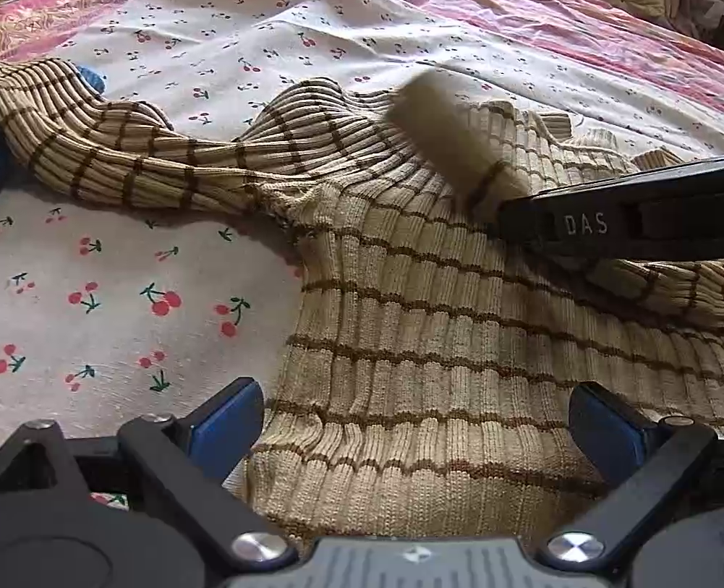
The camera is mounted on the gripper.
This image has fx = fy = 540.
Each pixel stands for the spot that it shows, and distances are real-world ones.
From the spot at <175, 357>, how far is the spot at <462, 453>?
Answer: I'd say 4.2 inches.
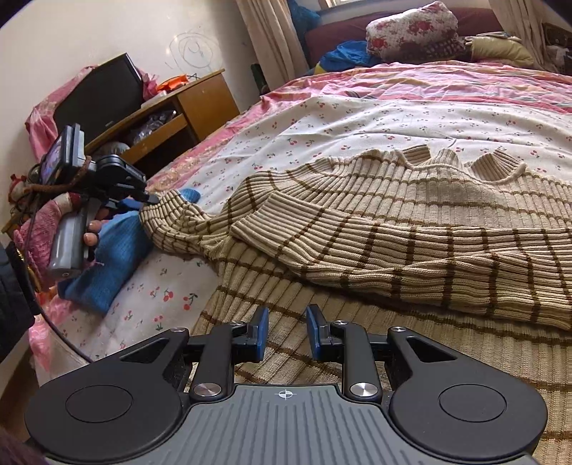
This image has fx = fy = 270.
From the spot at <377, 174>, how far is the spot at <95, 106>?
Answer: I'd say 61.4 inches.
